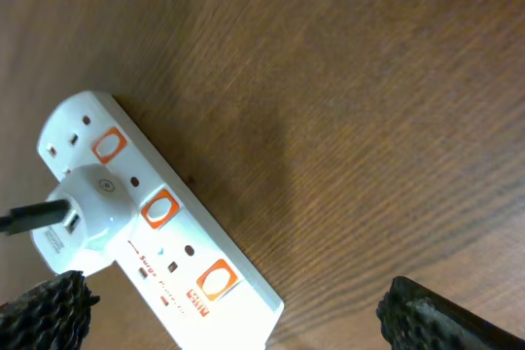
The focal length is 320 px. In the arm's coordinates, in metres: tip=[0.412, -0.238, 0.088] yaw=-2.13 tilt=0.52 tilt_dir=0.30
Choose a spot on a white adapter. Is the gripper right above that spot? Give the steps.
White adapter: at (143, 225)
Spot straight below the gripper: (306, 220)
Error right in the picture ≈ -0.094 m
Error up in the picture ≈ -0.006 m
Picture right, in the arm's axes = (cos(yaw), sin(yaw)) = (cos(-2.13), sin(-2.13)) = (-0.531, -0.848)
Picture up, in the arm's axes = (-sin(yaw), cos(yaw)) = (0.848, -0.531)
Move = error right × picture right + error up × picture up = -0.094 × (-0.531, -0.848) + (-0.006) × (0.848, -0.531) = (0.045, 0.083) m
New position = tip + move = (0.412, -0.238) + (0.045, 0.083) = (0.457, -0.155) m
Length of the move = √(0.045² + 0.083²) = 0.094 m
Lined up (within 0.02 m)? 0.094 ≥ 0.02, so no
